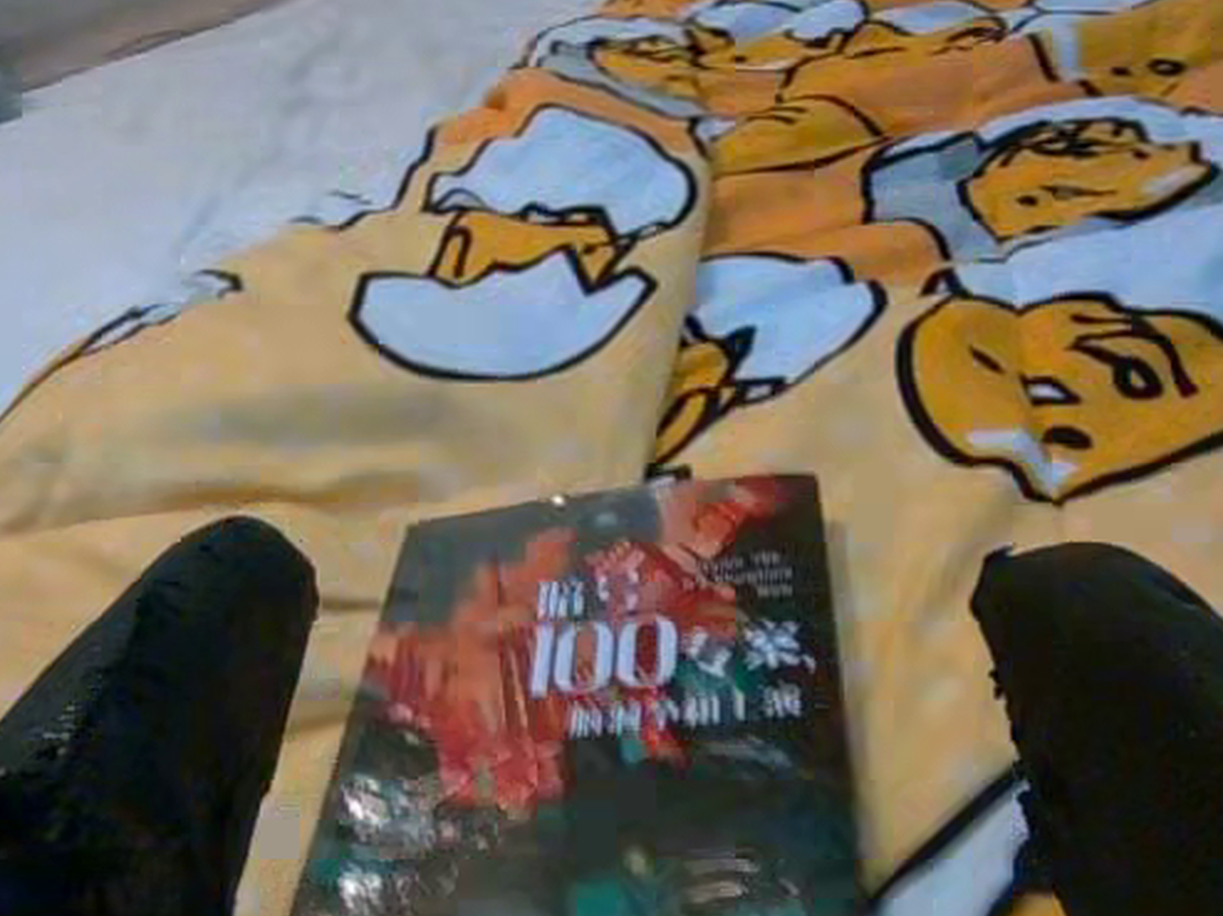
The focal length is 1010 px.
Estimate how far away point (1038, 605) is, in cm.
9.2
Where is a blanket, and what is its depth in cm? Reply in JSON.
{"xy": [954, 211], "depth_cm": 48.0}
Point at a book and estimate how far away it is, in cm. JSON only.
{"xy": [580, 885], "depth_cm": 23.1}
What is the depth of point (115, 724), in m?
0.067
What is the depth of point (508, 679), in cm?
28.3
